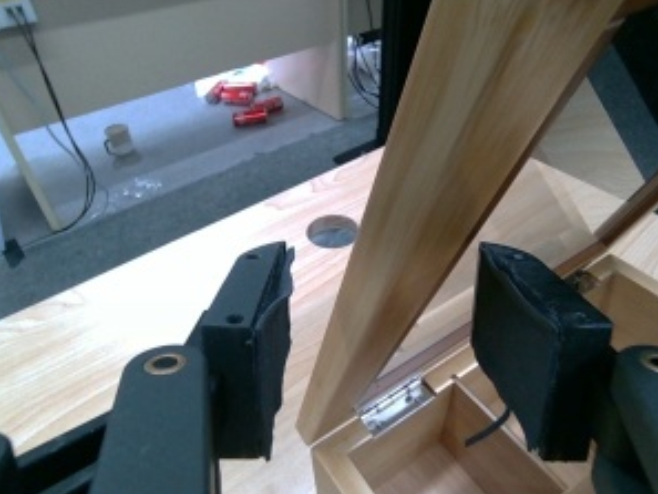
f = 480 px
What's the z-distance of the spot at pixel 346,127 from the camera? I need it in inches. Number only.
79.2
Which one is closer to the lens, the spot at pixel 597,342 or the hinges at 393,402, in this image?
spot at pixel 597,342
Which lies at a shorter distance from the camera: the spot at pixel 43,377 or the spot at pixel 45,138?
spot at pixel 43,377
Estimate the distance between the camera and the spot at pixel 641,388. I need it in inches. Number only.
2.4
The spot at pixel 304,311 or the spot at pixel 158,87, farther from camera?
spot at pixel 158,87
